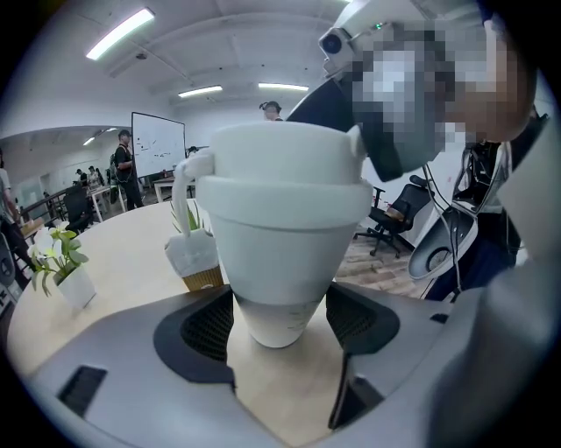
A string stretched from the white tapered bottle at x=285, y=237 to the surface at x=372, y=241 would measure 7.3 ft.
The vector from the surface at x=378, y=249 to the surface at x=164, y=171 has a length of 11.2 ft.
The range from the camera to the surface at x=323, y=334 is 0.4 ft.
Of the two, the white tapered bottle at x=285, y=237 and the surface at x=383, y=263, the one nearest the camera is the white tapered bottle at x=285, y=237.
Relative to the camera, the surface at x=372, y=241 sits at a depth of 5.8 ft.
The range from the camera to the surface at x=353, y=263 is 4.4 ft.
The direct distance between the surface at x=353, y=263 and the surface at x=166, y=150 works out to 10.4 ft.
